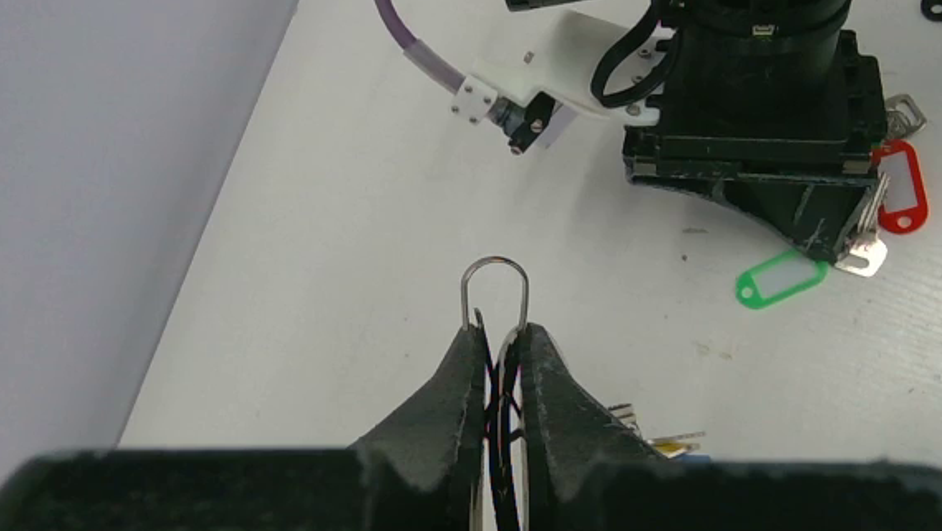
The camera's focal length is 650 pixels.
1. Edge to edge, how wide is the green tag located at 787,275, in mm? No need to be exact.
About 22 millimetres, judging by the image.
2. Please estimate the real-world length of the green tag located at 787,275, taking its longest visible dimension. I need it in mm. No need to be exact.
I'd guess 44 millimetres.
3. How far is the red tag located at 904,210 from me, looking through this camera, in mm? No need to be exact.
318 millimetres, roughly.
